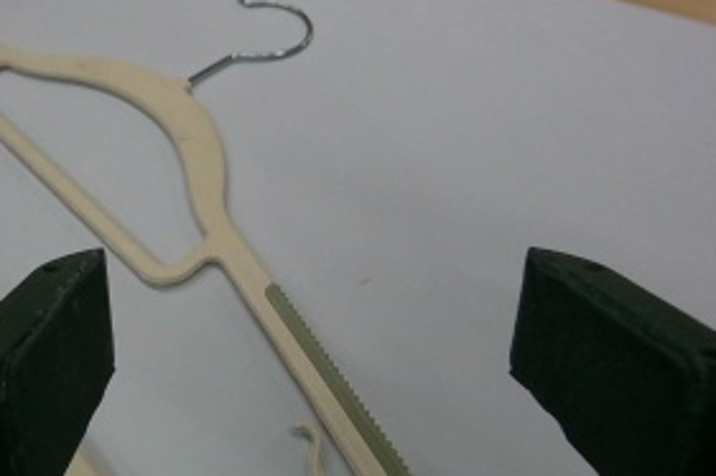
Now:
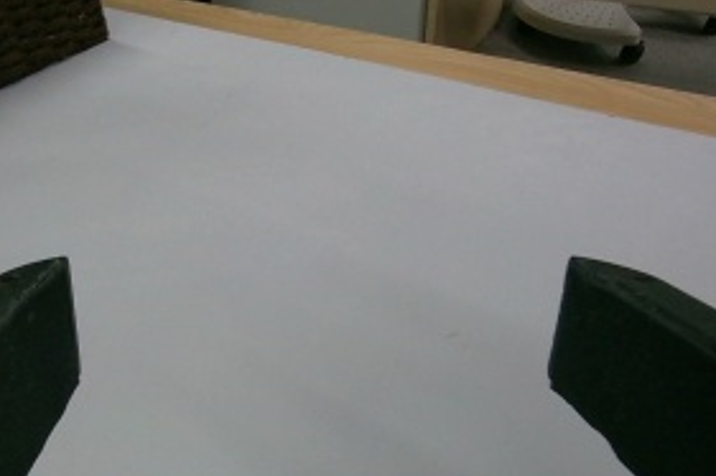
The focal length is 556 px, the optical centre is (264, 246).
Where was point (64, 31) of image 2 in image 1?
out of view
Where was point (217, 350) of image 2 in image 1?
hidden
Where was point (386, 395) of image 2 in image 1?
[271, 369]
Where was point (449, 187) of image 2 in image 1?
[374, 76]
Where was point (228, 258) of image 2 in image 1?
[74, 172]
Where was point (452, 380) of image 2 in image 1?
[360, 345]
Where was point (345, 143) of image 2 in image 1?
[245, 15]
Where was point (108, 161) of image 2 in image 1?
out of view
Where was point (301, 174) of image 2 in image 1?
[185, 55]
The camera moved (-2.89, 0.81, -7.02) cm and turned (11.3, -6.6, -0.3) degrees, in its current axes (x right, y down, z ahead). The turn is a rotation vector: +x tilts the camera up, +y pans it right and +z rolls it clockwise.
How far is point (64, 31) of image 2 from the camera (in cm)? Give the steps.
In image 1: out of view, so can't triangulate
Estimated depth ~ 49.9 cm
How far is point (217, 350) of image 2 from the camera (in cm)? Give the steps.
In image 1: hidden, so can't triangulate
Estimated depth ~ 25.0 cm
